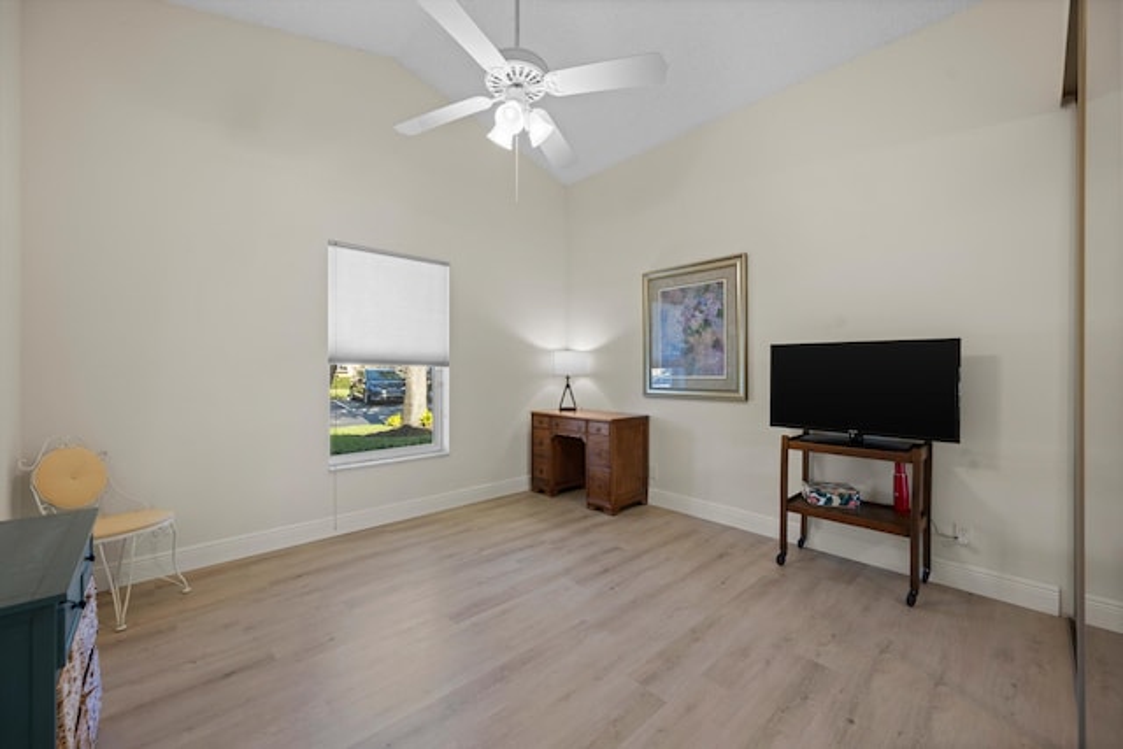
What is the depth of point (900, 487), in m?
2.646
